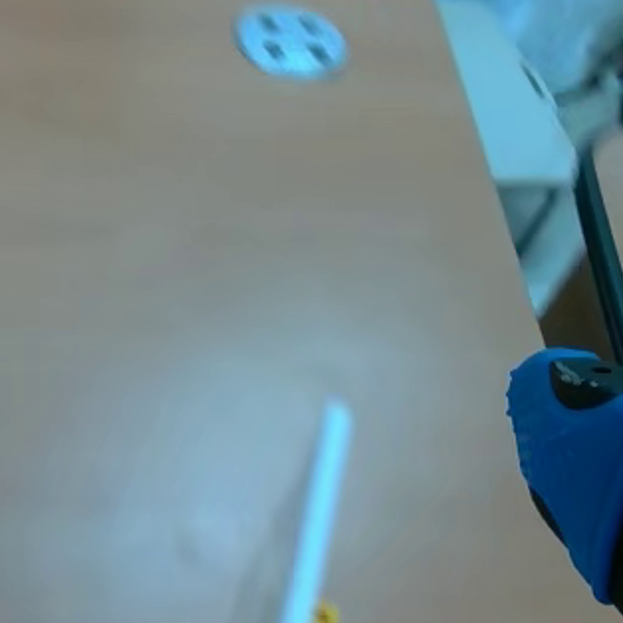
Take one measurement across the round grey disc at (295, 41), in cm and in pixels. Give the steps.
Real size ≈ 7.4 cm
Endpoints: (237, 35), (346, 47)
Size in pixels = √((346 - 237)² + (47 - 35)²) = 110 px
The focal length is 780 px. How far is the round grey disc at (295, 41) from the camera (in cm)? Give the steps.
Distance from the camera = focal length · real size / size in pixels = 780 · 7.4 / 110 = 52.5 cm
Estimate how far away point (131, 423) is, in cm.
34.0
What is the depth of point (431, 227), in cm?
44.4
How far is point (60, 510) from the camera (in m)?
0.312
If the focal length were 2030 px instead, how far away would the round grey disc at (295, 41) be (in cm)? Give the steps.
Distance from the camera = focal length · real size / size in pixels = 2030 · 7.4 / 110 = 136.6 cm
